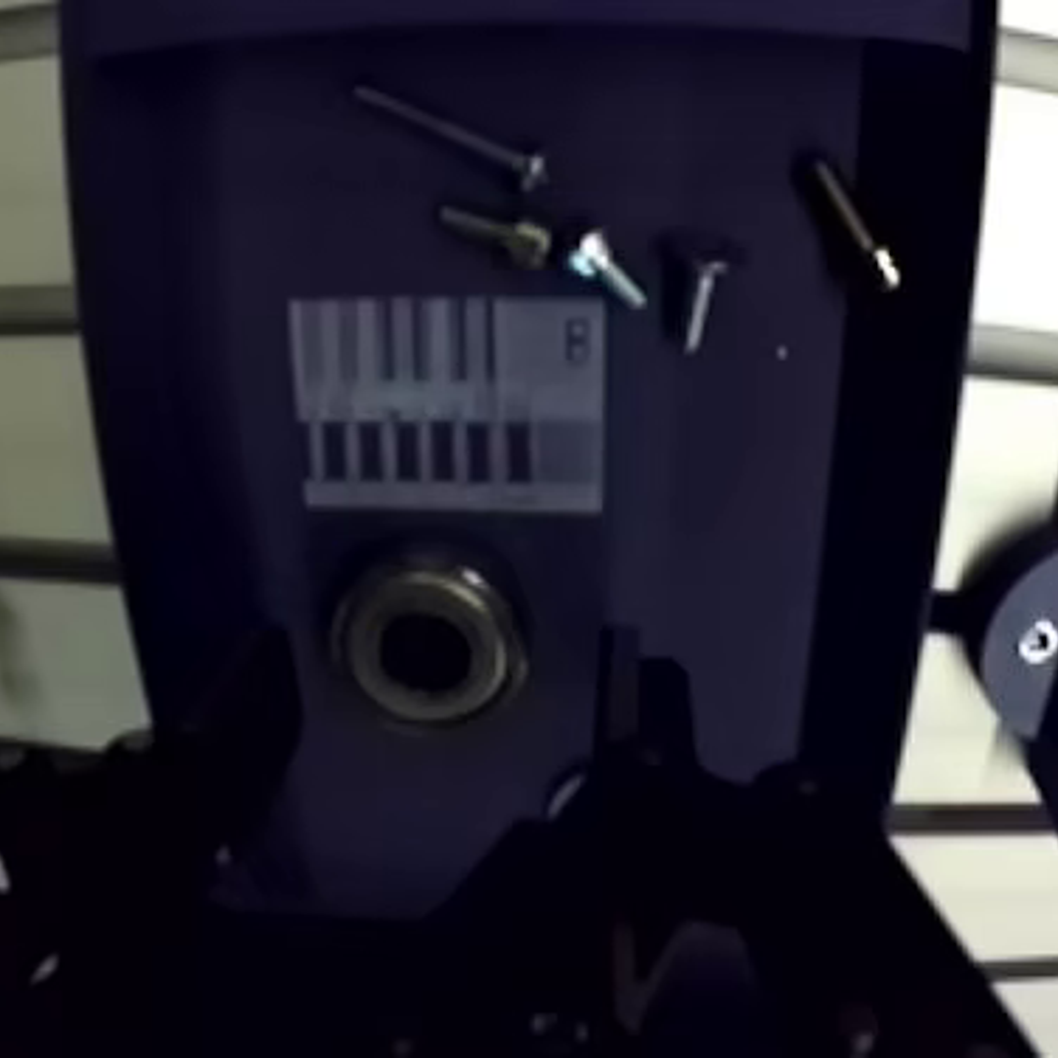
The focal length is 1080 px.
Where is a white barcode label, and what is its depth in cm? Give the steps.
Location: (445, 384)
Edge pixels: (296, 406), (603, 406)
Apparent size = 603 - 296 = 307 px
Physical size ~ 5.0 cm
Depth = focal length * physical size / apparent size = 1080 * 5.0 / 307 = 17.6 cm
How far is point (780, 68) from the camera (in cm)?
14.6
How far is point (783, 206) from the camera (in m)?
0.16
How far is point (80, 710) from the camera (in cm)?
20.3
